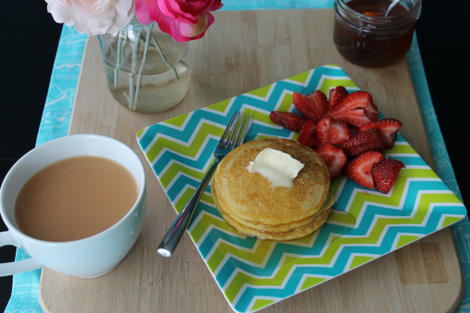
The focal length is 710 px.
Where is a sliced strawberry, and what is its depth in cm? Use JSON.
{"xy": [355, 109], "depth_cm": 70.9}
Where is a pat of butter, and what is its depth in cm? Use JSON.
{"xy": [276, 167], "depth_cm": 63.4}
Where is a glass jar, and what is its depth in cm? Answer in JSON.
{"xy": [145, 67], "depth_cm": 70.8}
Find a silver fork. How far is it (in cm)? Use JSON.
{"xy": [218, 154], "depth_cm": 69.1}
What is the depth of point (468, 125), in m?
0.884
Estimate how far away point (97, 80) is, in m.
0.788
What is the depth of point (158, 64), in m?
0.715
